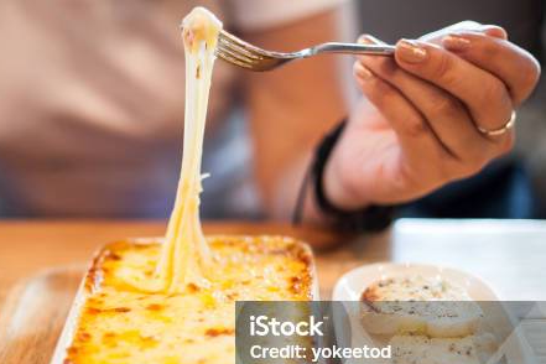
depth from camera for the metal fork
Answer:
508 millimeters
